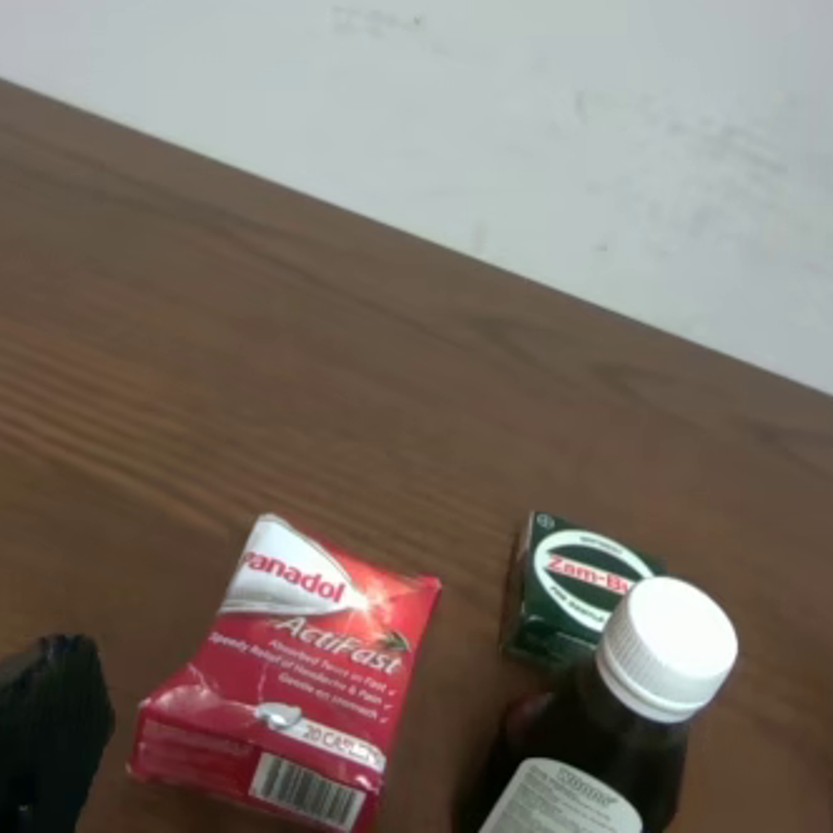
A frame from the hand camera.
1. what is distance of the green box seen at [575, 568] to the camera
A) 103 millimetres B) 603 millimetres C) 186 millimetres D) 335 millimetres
D)
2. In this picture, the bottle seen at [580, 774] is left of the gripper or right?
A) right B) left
A)
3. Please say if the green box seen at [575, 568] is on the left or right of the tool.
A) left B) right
B)
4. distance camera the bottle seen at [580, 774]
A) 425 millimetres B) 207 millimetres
B)
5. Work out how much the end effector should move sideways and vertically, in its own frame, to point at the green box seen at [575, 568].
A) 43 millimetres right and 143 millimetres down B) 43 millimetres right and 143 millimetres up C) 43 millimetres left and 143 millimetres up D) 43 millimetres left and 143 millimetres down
A)
